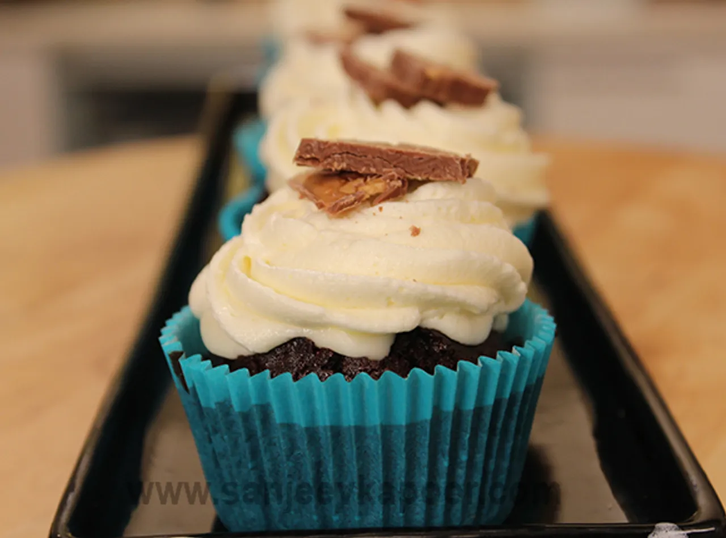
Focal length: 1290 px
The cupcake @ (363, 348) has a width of 7.2 centimeters.
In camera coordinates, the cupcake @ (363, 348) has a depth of 22.4 centimeters.
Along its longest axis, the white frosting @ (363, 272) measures 6.0 centimeters.
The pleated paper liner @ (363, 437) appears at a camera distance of 22.5 centimeters.
